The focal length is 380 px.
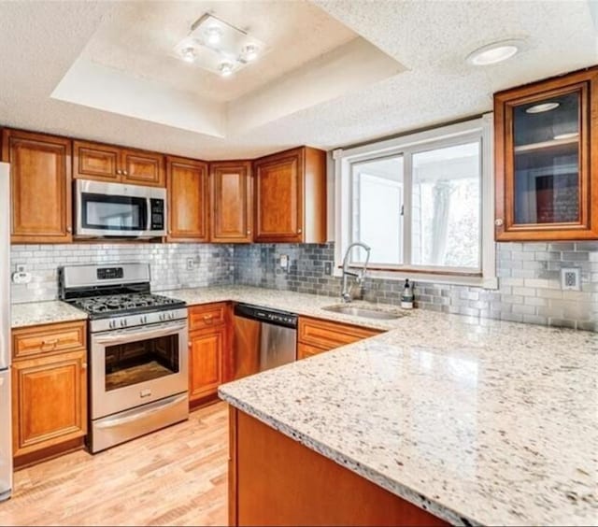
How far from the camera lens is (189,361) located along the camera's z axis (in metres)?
2.97

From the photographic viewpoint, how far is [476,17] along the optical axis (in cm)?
131

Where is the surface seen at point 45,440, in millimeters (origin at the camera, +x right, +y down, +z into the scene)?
(-1530, 1068, 2289)

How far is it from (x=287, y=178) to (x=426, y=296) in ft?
4.89

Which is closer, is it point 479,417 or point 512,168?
point 479,417

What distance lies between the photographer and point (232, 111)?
8.84 feet

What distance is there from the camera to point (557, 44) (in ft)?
4.85

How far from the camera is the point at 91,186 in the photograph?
9.06 ft

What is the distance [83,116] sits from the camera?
7.48ft

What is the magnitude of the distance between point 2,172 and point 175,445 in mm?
1900

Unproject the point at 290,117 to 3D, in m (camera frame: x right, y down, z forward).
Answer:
(-0.05, -0.90, 2.34)

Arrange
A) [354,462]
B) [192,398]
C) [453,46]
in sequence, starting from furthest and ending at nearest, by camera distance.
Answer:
[192,398] → [453,46] → [354,462]

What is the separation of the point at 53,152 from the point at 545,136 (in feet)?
9.88

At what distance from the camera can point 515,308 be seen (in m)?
2.21

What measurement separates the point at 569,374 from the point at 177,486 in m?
1.95

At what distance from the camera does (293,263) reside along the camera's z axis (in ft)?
11.7

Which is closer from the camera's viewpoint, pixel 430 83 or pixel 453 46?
pixel 453 46

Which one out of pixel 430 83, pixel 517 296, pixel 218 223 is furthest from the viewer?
pixel 218 223

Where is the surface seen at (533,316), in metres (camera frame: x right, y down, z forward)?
(1.33, 0.30, 2.14)

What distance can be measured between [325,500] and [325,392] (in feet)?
0.97

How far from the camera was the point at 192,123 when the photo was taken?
2588mm

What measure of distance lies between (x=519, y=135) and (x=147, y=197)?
8.56ft

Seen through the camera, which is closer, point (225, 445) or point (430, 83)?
point (430, 83)
